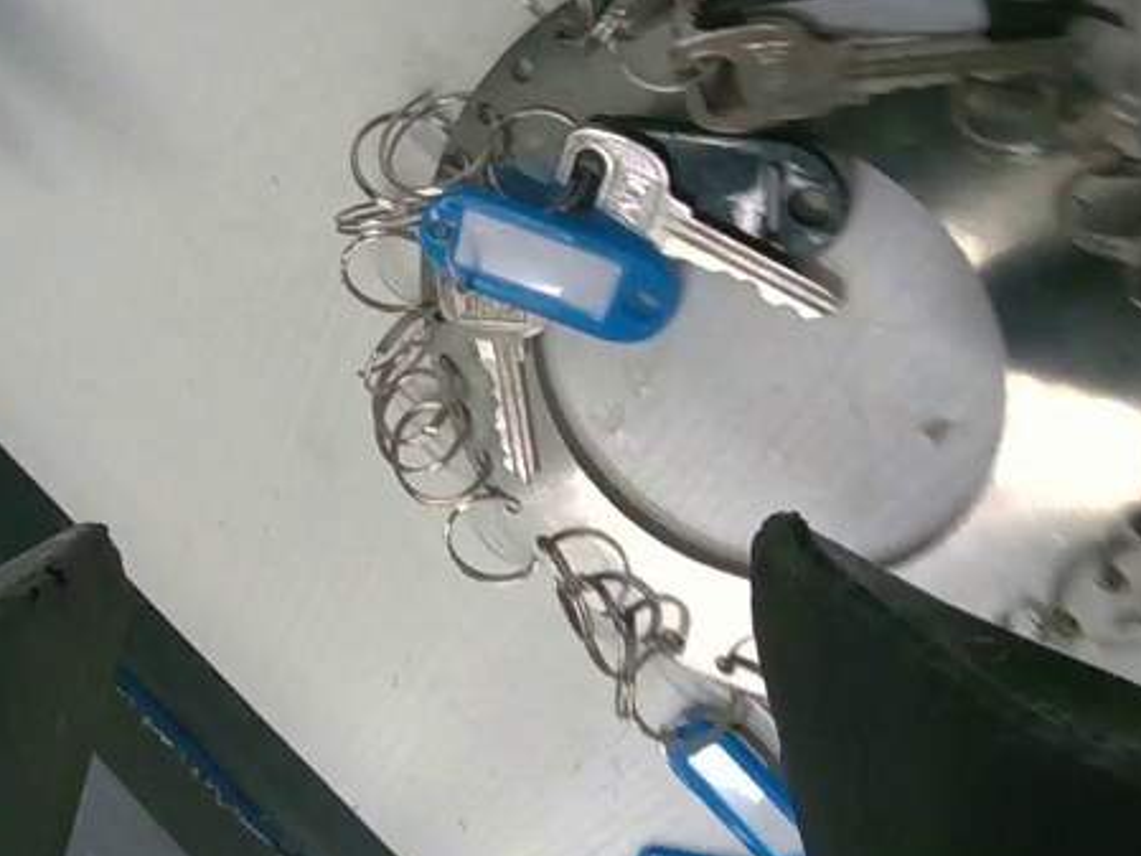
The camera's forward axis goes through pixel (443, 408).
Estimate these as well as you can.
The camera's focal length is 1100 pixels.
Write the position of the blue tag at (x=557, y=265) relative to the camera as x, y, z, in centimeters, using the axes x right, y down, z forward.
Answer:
2.0, -2.6, 19.8
